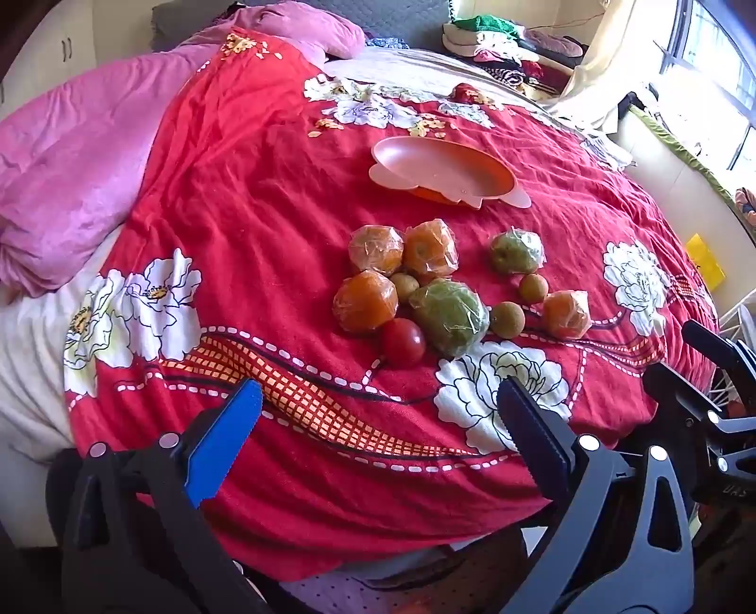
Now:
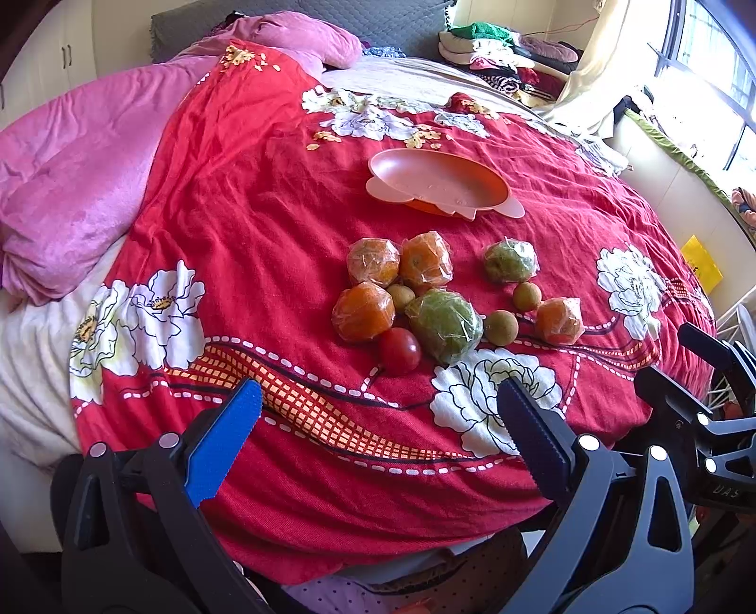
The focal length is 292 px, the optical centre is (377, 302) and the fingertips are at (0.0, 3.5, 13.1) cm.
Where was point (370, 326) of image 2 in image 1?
[372, 317]
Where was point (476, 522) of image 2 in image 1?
[478, 519]
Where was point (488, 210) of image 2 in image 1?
[494, 200]
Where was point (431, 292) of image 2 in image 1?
[435, 282]
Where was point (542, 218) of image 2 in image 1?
[548, 210]
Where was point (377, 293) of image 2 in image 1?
[380, 282]
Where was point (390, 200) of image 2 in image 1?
[394, 187]
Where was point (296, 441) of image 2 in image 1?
[295, 436]
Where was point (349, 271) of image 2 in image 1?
[351, 259]
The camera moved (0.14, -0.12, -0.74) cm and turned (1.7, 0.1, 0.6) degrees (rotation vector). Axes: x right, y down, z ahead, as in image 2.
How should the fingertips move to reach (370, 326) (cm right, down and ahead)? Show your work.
In image 1: (372, 317)
Lens distortion: small
With the camera's turn undone = (372, 317) rotated by (-1.7, -0.1, -0.6) degrees = (372, 326)
Parallax in x = 372 - 370 = 2 px, too small to triangulate
Depth ≈ 18.2 cm
Right of the camera = (x - centre x) × depth / focal length = (370 - 377) × 18.2 / 292 = -0.4 cm
Down from the camera = (y - centre y) × depth / focal length = (326 - 302) × 18.2 / 292 = 1.5 cm
From the fingertips = (right, down, depth) - fingertips = (-0.4, 1.5, 18.2) - (0.0, 3.5, 13.1) = (-0.4, -2.0, 5.1) cm
Would closing now pinch that exact spot? no
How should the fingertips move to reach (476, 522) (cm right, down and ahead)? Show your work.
In image 1: (478, 519)
Lens distortion: too large to triangulate
Depth ≈ 14.7 cm
Right of the camera ≈ 6.7 cm
Down from the camera ≈ 14.8 cm
From the fingertips = (right, down, depth) - fingertips = (6.7, 14.8, 14.7) - (0.0, 3.5, 13.1) = (6.7, 11.3, 1.6) cm
Would closing now pinch that exact spot? no
